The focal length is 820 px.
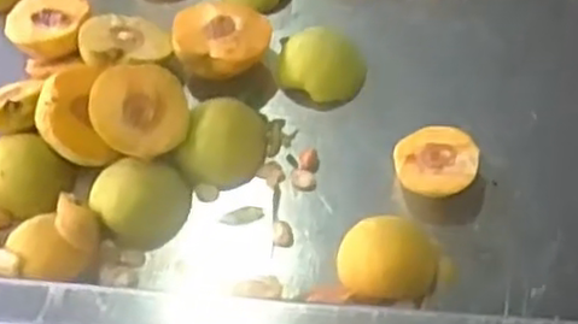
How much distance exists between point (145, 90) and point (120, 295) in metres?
0.135

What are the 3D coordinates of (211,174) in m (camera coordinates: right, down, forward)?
(-0.047, 0.007, 0.513)

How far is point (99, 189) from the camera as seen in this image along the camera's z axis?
19.78 inches

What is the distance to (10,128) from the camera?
0.525 meters

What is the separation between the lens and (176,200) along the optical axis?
1.664 feet

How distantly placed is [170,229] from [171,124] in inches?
2.51

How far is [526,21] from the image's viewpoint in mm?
570

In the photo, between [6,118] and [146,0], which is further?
[146,0]

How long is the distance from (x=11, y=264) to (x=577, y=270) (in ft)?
1.067

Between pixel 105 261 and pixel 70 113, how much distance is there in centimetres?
9.3

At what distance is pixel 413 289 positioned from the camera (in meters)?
0.460

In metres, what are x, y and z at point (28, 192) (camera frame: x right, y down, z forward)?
(-0.158, 0.018, 0.514)

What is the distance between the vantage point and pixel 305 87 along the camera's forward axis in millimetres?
538

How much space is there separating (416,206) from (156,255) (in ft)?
0.525

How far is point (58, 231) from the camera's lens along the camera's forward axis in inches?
19.08

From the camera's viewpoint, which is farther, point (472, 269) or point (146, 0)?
point (146, 0)

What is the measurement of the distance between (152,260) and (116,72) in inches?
4.63

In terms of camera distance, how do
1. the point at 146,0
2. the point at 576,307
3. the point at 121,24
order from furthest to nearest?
the point at 146,0 > the point at 121,24 > the point at 576,307

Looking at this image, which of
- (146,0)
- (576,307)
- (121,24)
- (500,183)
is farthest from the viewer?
(146,0)

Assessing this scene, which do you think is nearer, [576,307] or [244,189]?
[576,307]

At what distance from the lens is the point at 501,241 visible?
47.8 cm

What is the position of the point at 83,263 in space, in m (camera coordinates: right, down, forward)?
(-0.119, 0.059, 0.493)

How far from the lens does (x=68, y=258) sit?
48.9 cm
